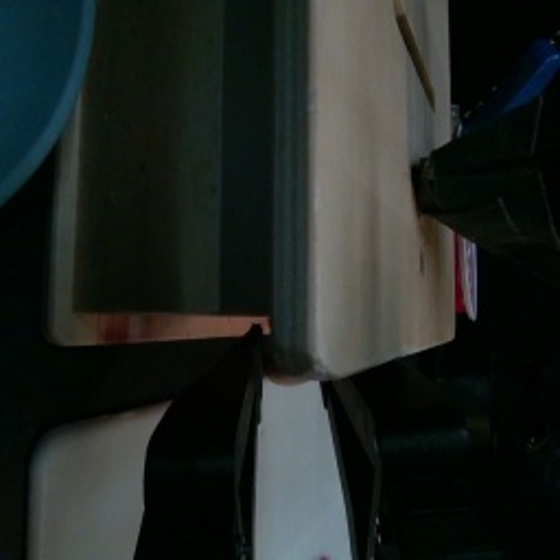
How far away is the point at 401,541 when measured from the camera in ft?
0.215

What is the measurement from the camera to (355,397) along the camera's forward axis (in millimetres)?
87

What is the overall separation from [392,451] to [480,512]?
1.9 centimetres

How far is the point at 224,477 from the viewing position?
70 mm

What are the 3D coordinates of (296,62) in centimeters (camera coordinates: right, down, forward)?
(0.3, -3.4, 7.2)

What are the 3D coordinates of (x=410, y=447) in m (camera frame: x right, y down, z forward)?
(0.028, 0.026, 0.072)

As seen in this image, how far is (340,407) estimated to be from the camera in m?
0.113

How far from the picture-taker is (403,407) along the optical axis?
3.06 inches

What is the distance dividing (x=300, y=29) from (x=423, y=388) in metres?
0.068

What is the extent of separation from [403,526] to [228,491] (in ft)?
0.116

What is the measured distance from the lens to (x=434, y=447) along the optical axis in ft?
0.237

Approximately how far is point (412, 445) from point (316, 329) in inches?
1.11

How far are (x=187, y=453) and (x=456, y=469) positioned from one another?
0.057 m

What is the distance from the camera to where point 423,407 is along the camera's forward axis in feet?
0.253

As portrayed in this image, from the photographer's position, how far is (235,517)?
70 millimetres

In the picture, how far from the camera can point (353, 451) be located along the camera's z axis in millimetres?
110

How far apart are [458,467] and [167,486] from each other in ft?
0.202

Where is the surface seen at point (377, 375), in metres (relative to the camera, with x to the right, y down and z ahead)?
(0.026, 0.019, 0.091)
